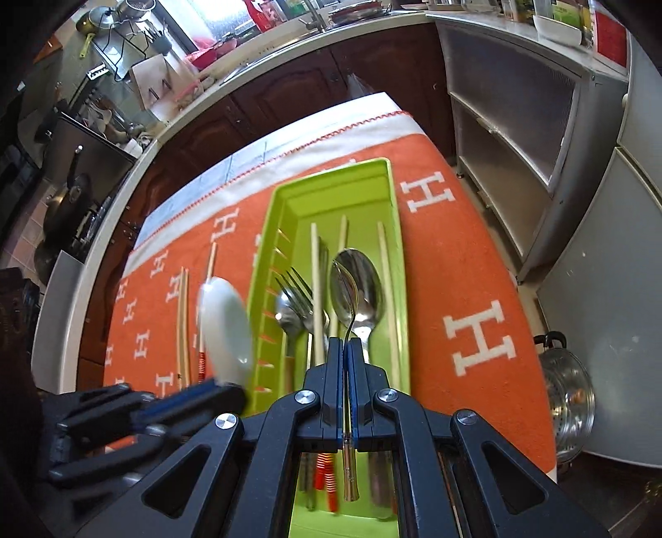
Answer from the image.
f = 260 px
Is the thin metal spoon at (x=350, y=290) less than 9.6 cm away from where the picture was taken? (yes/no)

No.

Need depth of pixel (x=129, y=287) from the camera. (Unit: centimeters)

39.8 cm.

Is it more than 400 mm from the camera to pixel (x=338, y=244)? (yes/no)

No.

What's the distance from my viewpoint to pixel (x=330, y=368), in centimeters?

9.8 cm.

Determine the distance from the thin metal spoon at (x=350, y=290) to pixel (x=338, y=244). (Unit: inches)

2.6 in.

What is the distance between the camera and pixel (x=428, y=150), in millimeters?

258 mm.

